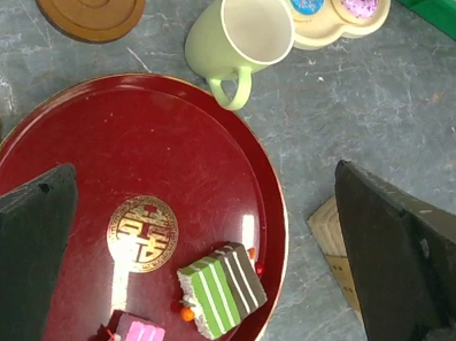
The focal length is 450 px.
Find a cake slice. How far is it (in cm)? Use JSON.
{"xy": [222, 287], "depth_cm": 42.1}
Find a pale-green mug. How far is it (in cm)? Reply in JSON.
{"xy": [242, 35], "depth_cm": 46.5}
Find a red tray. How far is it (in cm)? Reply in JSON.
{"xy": [163, 159], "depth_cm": 44.9}
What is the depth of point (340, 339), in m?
0.514
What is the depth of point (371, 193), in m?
0.114
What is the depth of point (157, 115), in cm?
45.6
